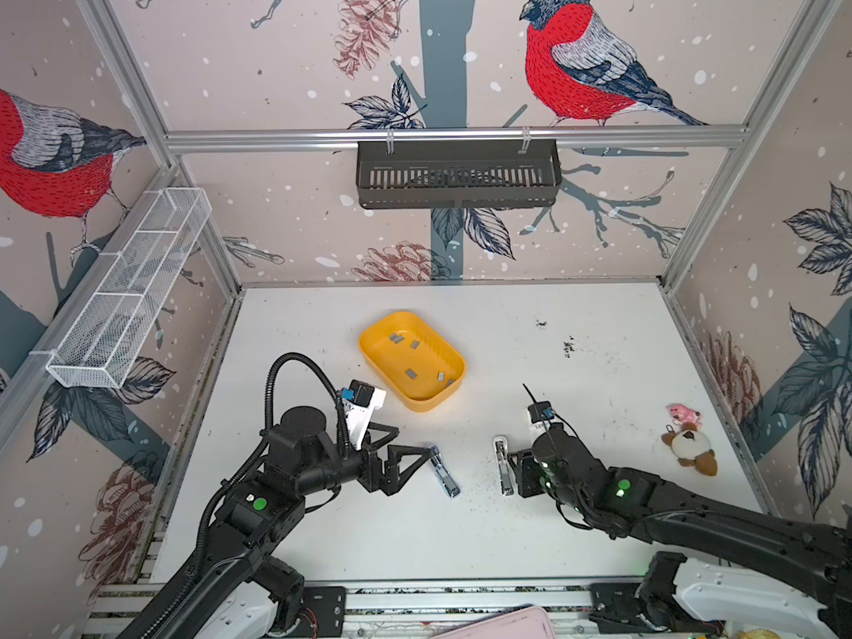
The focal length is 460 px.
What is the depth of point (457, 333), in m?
1.120
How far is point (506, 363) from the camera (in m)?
1.072
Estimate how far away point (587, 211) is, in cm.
112.2
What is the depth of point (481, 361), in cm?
107.9
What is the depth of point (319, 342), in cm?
112.5
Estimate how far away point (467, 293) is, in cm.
125.9
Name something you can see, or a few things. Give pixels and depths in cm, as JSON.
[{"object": "black hanging wire basket", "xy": [429, 175], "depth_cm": 107.4}, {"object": "brown plush toy keychain", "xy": [683, 435], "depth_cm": 91.9}]
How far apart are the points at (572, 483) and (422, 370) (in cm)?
50.7
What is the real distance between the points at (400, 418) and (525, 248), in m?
0.556
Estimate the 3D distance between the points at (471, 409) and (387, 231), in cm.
49.1
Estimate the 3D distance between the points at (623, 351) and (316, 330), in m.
0.747
